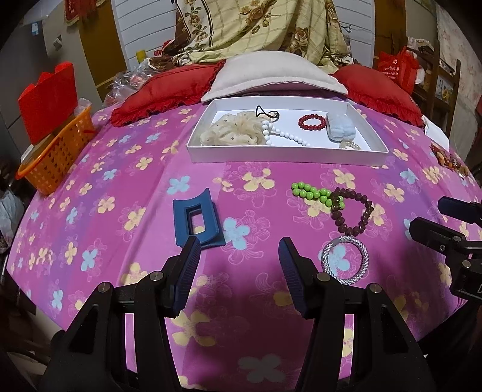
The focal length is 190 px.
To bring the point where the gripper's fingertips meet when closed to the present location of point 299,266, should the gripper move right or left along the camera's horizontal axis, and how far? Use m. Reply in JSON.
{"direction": "right", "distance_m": 0.031}

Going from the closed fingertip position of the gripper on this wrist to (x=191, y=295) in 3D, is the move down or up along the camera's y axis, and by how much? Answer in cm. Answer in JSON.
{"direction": "down", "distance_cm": 6.5}

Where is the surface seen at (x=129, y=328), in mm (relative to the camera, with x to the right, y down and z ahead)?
(-118, 142, 138)

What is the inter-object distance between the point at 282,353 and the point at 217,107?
473 millimetres

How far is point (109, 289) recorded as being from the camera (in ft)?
0.203

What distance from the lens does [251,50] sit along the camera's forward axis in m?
0.681

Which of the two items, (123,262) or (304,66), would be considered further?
(304,66)

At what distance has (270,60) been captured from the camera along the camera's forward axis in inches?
17.01

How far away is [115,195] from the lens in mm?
274

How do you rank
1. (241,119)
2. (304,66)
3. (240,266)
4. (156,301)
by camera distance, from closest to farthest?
(156,301) < (240,266) < (241,119) < (304,66)

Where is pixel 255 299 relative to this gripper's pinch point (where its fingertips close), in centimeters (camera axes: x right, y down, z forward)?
(1.7, 6.3, 2.7)

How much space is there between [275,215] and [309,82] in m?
0.423

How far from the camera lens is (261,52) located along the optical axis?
18.82 inches

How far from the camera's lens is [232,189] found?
25.1 cm

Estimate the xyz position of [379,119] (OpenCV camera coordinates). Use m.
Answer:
(0.380, -0.210, 0.359)

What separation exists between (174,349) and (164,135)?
0.401m

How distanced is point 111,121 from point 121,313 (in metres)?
0.674

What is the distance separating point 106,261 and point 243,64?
1.864ft

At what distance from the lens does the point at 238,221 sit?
0.714 feet

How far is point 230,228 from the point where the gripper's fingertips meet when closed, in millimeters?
82

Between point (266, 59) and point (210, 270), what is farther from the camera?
point (266, 59)

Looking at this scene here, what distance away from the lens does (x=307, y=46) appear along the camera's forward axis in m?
0.740

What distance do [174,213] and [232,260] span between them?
82 mm

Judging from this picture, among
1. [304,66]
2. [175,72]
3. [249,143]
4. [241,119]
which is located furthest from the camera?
[175,72]

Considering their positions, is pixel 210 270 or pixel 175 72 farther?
pixel 175 72

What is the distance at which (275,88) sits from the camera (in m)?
0.459

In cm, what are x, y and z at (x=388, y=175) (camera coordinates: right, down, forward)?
(25.6, -3.9, 23.8)
